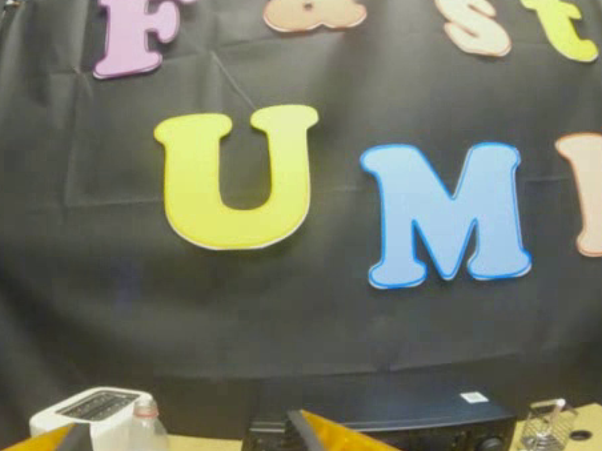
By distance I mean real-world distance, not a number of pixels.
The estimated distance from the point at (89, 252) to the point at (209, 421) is 0.493 m.
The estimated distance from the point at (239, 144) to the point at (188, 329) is 0.458 m.
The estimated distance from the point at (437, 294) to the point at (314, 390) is 0.348 m.
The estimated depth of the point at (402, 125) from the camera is 0.907 m.
